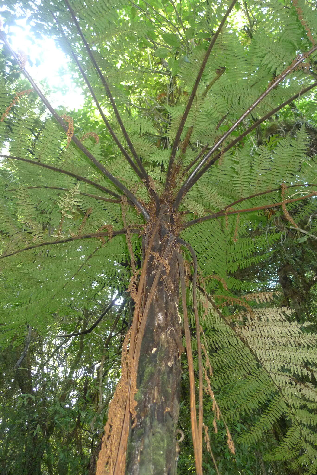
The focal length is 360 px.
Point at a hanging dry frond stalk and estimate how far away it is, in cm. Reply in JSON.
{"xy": [199, 343], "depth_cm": 120.7}
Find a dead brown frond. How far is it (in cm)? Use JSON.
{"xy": [128, 232], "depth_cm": 177.9}
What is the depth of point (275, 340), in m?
1.998
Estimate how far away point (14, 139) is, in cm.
201.0
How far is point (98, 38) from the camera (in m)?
1.999
